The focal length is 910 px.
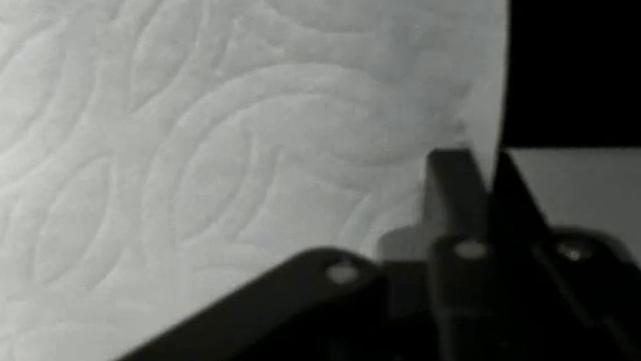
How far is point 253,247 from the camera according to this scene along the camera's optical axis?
0.580ft

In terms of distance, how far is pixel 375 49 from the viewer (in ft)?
0.584

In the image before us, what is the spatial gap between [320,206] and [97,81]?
5.0cm

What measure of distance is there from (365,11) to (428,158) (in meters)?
0.034

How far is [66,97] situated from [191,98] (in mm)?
25

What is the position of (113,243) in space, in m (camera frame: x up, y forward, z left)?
(-0.012, 0.179, 0.041)

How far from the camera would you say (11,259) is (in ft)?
0.591

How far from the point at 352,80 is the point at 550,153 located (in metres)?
0.057

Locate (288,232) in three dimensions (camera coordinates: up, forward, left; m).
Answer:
(-0.010, 0.177, 0.006)

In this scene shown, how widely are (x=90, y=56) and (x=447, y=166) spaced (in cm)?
7.4

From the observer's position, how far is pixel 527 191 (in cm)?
15.1

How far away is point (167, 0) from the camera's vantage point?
179 millimetres

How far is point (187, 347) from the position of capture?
105mm

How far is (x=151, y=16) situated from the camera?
17.9 cm

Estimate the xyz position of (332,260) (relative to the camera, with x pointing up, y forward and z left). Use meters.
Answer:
(-0.011, 0.122, -0.002)

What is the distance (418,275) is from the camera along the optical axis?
13.2 cm

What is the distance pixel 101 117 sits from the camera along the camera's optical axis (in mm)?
179
